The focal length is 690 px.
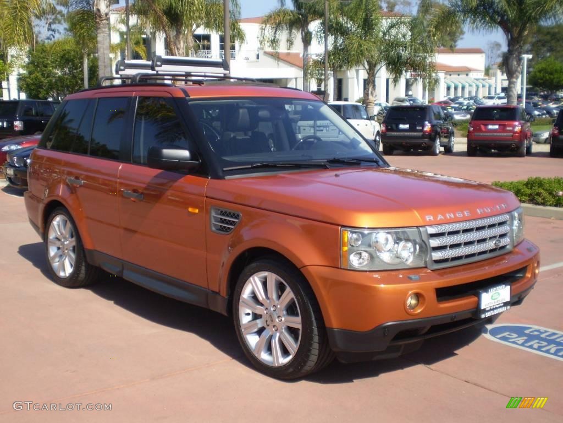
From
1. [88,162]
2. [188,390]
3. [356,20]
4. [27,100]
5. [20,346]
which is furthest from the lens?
[356,20]

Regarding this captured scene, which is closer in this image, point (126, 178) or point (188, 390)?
point (188, 390)

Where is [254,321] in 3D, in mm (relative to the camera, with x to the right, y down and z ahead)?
(-184, 742, 4652)

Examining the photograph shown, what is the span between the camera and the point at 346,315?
403 centimetres

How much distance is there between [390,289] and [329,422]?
0.84 meters

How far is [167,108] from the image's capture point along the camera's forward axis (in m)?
5.50

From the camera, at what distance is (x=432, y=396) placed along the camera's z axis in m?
4.30

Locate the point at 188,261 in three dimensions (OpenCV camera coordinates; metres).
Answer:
(-0.69, 0.37, 5.10)

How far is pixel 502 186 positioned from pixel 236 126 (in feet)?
23.5

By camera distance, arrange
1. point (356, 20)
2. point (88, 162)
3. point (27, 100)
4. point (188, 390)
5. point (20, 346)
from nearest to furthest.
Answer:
point (188, 390) < point (20, 346) < point (88, 162) < point (27, 100) < point (356, 20)

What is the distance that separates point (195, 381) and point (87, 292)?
2570 mm

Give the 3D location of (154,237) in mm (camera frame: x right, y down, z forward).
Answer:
(-994, 201, 5395)

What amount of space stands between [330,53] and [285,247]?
104 feet

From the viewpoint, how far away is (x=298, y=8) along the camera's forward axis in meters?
36.6

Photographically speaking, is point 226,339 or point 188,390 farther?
point 226,339

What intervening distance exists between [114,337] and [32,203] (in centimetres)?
250

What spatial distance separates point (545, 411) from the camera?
4.11 meters

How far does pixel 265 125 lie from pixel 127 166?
1.22 m

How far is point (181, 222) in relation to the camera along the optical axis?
201 inches

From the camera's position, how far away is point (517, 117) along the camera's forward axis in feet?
73.5

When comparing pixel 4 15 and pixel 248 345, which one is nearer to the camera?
pixel 248 345

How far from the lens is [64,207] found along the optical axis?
6.72 metres

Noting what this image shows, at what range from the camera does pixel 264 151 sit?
5316 mm
